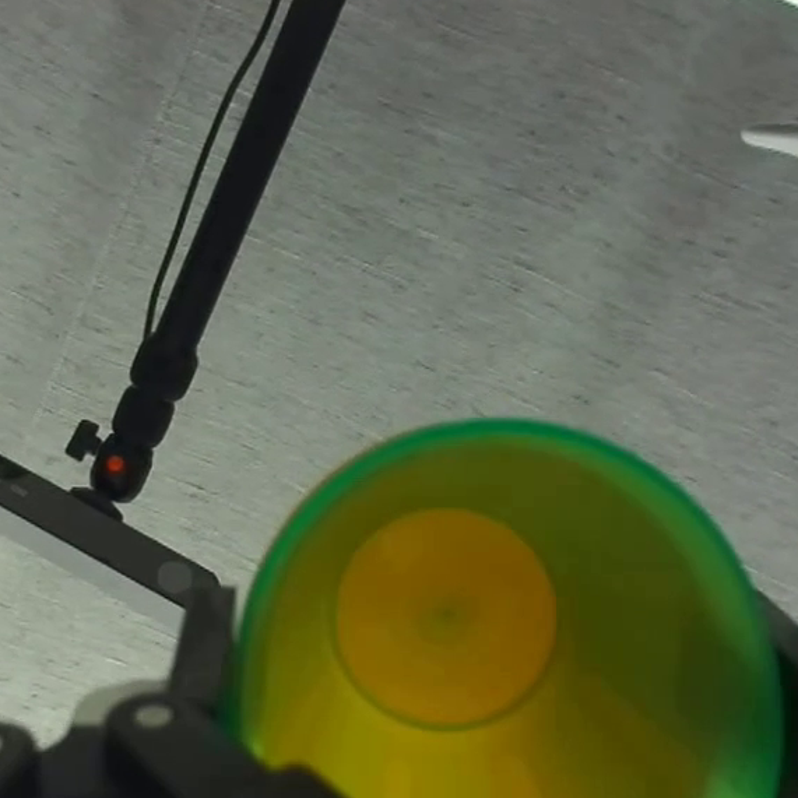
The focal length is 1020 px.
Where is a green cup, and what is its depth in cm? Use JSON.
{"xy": [488, 788], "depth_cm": 16.9}
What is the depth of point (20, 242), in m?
1.034
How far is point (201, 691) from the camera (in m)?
0.127
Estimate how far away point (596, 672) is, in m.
0.168
